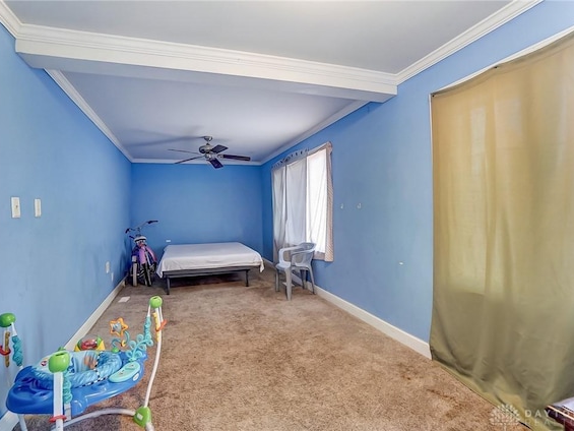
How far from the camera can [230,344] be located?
271cm

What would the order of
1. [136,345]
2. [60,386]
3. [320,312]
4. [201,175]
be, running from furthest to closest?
1. [201,175]
2. [320,312]
3. [136,345]
4. [60,386]

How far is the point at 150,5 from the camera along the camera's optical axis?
65.0 inches

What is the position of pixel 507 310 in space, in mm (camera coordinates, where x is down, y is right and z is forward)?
(558, 1293, 1832)

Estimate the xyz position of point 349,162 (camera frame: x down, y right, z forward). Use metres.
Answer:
(-0.61, 0.72, 3.50)

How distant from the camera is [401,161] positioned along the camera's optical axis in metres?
2.70

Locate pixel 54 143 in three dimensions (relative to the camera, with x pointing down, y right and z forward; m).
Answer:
(-0.56, -1.82, 2.32)

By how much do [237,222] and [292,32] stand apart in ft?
17.3

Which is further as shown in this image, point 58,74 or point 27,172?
point 58,74

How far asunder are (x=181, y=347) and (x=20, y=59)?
238cm

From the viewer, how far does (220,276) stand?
554cm

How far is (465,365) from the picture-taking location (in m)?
2.10

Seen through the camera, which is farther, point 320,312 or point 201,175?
point 201,175

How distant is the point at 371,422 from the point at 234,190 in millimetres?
5716

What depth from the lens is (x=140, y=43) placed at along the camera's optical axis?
200cm

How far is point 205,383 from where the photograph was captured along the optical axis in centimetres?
207

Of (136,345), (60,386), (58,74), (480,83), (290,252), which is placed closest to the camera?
(60,386)

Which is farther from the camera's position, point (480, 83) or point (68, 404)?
point (480, 83)

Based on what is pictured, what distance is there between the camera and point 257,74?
2281 mm

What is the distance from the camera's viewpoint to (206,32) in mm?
1930

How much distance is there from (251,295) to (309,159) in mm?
2135

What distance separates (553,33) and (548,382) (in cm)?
182

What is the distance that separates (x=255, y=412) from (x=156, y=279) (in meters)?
4.17
